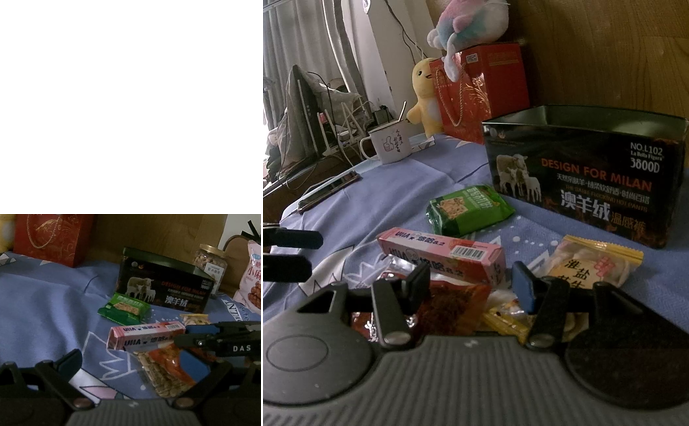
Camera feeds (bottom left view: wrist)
The pink box at (145, 334) is how far from the camera, in inches?

9.1

Point (134, 221) is how far from the camera, in inches?

18.3

The orange-red packet at (165, 371) is how far from the camera, in inches?

7.8

The nut jar at (209, 263) is how far from the camera, in inches?

17.2

The blue cloth at (25, 302) is how far from the camera, in inches?

9.8

The green cracker packet at (125, 309) is how far from the camera, in inches?

10.8

